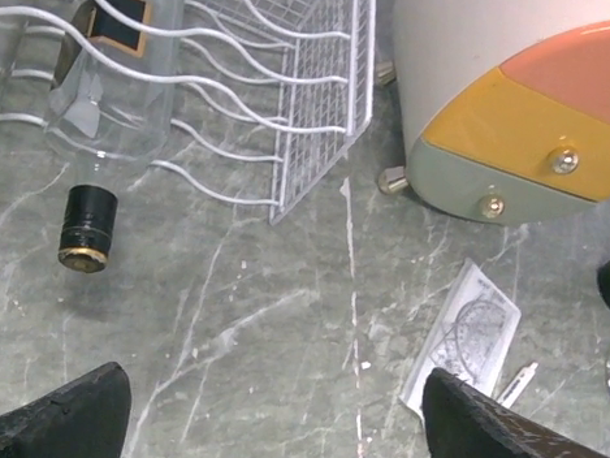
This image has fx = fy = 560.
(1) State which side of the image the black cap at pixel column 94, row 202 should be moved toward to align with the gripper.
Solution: right
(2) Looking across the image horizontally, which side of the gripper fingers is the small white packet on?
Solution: right
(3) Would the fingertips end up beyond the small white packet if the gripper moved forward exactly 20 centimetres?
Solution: Nope.
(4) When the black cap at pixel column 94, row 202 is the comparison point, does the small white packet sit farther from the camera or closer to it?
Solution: farther
